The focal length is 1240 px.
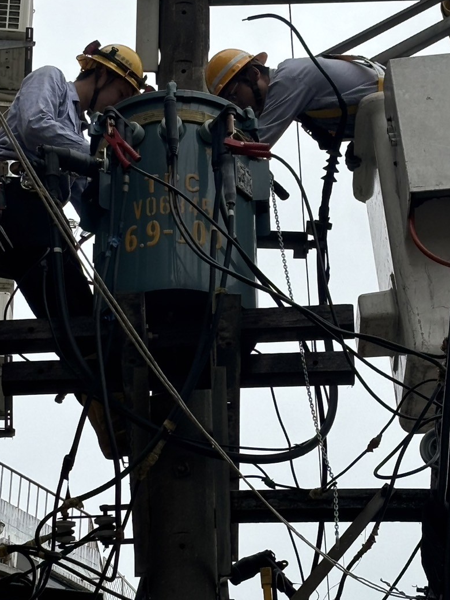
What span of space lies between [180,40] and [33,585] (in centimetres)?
308

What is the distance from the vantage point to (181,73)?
6.85 metres

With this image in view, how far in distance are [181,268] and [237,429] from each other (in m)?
0.82

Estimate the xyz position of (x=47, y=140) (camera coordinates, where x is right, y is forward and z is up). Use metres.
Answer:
(-0.95, 6.62, 0.85)

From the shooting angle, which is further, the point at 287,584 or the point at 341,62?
the point at 341,62

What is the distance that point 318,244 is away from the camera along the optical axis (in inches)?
262

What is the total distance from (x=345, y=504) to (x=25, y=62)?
458 inches

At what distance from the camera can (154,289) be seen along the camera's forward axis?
590 centimetres

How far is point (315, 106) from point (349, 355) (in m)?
2.00

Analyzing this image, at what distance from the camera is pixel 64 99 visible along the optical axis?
6.97m

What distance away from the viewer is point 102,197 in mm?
6175

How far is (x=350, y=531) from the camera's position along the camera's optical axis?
221 inches

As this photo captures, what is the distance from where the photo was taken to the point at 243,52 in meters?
7.39

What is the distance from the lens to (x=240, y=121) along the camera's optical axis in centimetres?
655

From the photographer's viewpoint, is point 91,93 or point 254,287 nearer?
point 254,287

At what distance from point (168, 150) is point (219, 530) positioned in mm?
1891

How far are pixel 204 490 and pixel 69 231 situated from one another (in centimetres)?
137

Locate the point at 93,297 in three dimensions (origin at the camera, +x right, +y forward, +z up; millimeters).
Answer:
(-671, 6285, 12)

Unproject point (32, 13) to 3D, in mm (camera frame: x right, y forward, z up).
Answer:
(-2420, 15553, 3602)

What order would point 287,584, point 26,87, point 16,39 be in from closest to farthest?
point 287,584 → point 26,87 → point 16,39

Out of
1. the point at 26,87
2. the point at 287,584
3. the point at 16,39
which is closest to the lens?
the point at 287,584

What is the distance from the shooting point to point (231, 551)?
5878mm

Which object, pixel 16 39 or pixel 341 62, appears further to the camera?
pixel 16 39
